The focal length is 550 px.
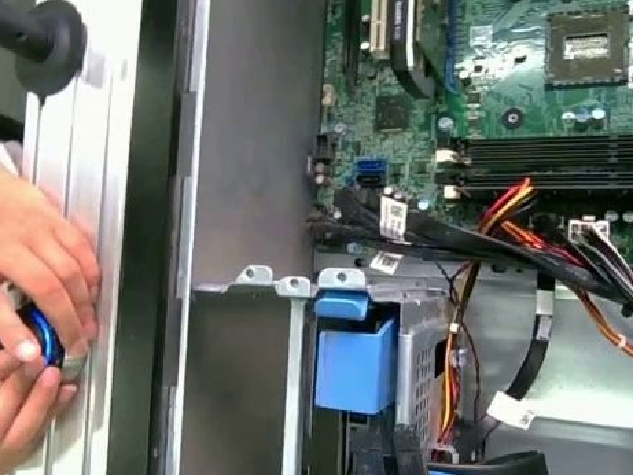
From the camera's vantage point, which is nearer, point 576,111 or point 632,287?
point 632,287

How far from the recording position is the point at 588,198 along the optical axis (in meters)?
0.276

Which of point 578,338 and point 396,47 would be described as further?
point 578,338

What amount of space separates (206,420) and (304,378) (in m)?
0.076

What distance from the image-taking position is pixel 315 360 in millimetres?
194

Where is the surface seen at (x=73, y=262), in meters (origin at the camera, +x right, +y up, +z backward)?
(-0.180, -0.019, -0.416)

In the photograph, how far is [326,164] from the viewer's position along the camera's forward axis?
34.1cm

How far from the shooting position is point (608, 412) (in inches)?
11.18

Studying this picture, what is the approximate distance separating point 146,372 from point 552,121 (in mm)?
240

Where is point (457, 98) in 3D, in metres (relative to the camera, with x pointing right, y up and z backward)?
(0.083, 0.081, -0.314)

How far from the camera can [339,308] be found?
0.596ft

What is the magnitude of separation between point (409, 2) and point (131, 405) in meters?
0.214

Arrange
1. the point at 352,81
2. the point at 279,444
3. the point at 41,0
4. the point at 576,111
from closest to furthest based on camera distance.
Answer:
the point at 576,111
the point at 279,444
the point at 352,81
the point at 41,0

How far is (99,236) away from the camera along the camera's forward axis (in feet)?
1.449

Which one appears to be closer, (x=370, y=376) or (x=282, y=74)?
(x=370, y=376)

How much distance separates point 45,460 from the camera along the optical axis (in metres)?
0.447

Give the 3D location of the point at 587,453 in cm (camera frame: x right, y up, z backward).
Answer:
(14.8, -11.9, -28.7)

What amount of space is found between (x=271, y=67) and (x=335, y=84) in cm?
6.2

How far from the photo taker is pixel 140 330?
198 millimetres

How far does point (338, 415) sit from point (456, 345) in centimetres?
8.8

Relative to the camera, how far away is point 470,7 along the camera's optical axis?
1.035 ft

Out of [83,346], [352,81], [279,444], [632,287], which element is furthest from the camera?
[83,346]

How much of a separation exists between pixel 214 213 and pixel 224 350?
66 millimetres
